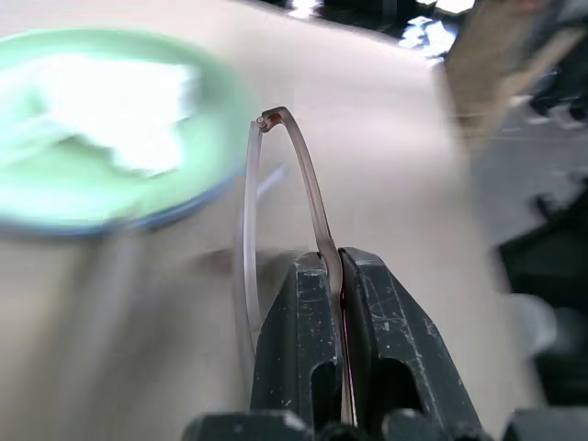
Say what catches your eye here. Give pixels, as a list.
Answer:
- glasses [308, 179]

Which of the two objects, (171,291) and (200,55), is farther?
(200,55)

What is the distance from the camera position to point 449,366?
0.062 meters

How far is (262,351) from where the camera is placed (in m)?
0.066

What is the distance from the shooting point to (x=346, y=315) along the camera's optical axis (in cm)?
7.9

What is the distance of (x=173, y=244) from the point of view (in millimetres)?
214

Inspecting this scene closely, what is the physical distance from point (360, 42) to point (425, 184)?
24.2 centimetres

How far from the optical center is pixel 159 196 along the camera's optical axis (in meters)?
0.217

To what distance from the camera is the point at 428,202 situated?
0.289m

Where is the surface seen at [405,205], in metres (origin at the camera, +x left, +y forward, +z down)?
(-0.086, 0.281, -0.013)

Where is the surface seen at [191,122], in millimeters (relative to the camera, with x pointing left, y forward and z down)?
(74, 262, -72)

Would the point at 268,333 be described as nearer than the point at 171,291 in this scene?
Yes

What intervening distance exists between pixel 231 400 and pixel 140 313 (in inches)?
2.51

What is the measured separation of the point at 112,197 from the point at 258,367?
0.182m

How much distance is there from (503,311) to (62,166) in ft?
0.965

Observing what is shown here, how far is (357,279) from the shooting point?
7.8 cm

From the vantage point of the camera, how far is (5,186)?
0.649 feet

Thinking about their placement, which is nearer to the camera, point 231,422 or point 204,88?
point 231,422
